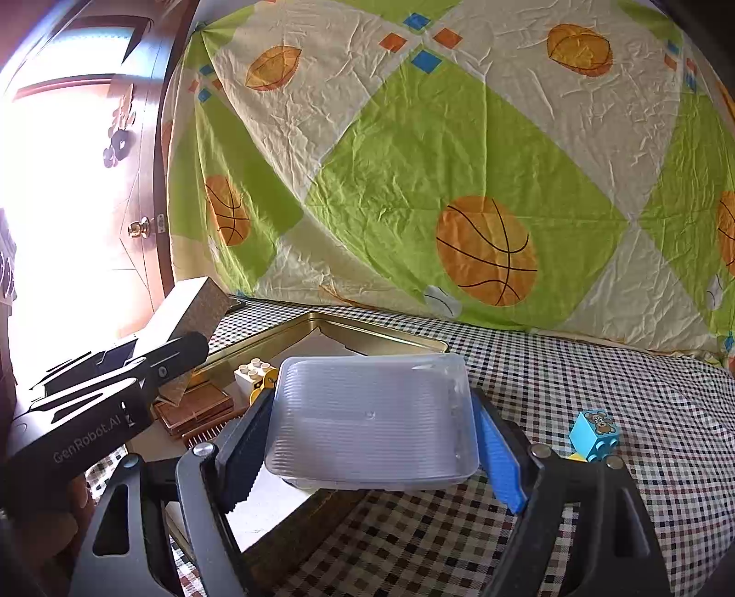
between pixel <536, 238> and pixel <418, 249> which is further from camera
Pixel <418, 249> is the more distant one.
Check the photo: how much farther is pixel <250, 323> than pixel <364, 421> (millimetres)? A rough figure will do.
Around 373mm deeper.
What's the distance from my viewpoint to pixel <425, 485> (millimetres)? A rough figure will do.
I'd say 90mm.
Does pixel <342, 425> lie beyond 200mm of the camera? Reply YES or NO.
NO
